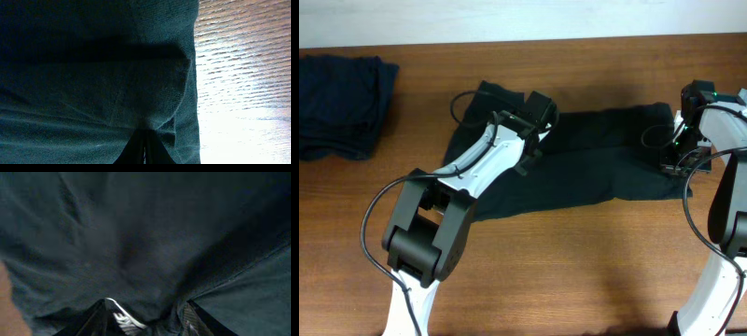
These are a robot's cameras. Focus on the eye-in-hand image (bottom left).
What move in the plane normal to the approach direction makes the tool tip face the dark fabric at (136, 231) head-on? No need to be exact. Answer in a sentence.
Shift it 6 mm to the left and 40 mm up.
